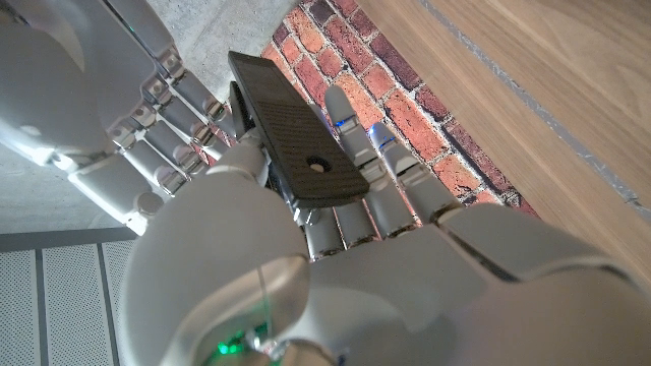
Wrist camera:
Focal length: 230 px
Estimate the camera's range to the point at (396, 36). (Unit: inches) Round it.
Roughly 20 in

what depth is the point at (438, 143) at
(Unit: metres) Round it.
Roughly 0.52 m

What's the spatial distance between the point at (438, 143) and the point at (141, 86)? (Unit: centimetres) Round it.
Roughly 54 cm

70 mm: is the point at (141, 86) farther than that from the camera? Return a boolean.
True

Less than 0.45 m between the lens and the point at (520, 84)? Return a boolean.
True

